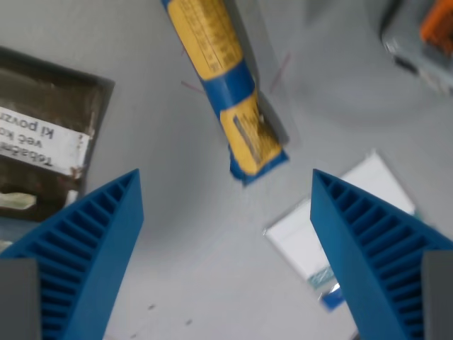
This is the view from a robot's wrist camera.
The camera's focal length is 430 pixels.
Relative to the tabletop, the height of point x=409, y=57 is 2 cm.
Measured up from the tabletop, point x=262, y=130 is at 3 cm.
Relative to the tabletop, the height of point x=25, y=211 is 2 cm.
